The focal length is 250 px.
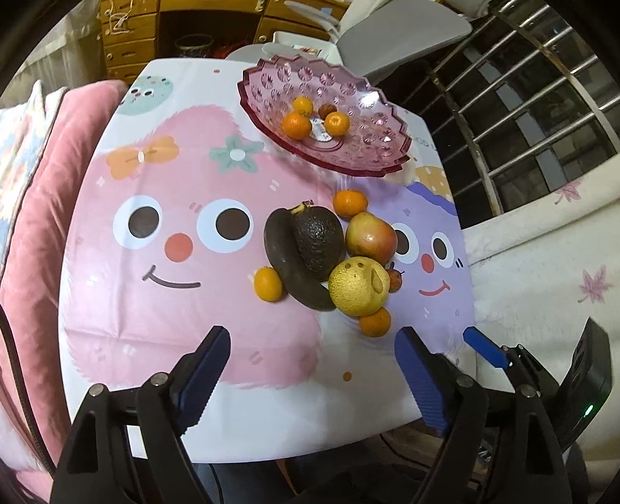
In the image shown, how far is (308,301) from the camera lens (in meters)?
0.263

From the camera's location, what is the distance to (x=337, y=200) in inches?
12.38

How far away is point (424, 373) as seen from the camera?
0.079 metres

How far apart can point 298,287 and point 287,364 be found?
3.63 inches

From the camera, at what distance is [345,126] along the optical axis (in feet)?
1.164

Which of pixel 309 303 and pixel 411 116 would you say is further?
pixel 411 116

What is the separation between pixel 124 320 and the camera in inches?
8.08

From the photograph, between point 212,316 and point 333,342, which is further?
point 333,342

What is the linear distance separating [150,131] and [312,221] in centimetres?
28.0

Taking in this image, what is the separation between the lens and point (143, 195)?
25.0 cm

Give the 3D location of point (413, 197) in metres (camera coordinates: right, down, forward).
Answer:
(0.189, -0.102, 0.415)

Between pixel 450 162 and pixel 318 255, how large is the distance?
0.591 meters

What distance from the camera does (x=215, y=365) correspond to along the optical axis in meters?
0.092

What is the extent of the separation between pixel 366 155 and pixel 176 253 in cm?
30.5

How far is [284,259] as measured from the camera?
25.6 centimetres

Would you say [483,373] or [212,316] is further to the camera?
[483,373]

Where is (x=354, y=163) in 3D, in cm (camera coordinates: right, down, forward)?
(6.5, -13.2, 34.3)
